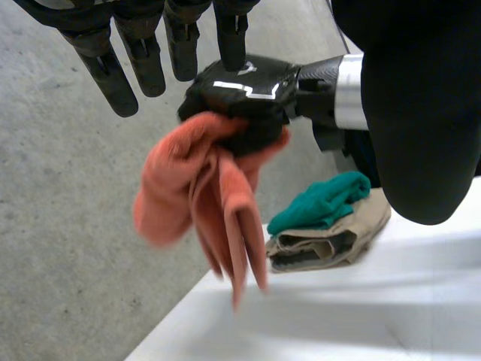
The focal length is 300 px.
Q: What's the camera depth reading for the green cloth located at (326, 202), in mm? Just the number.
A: 553
